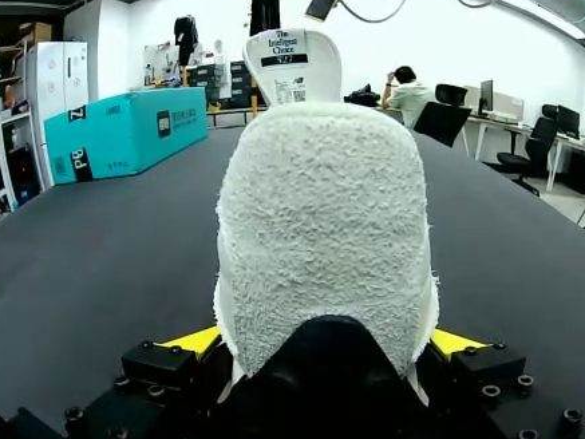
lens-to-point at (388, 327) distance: 2.8 in
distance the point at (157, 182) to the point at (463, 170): 21.0 in
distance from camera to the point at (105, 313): 6.2 in
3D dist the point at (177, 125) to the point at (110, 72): 130.3 in
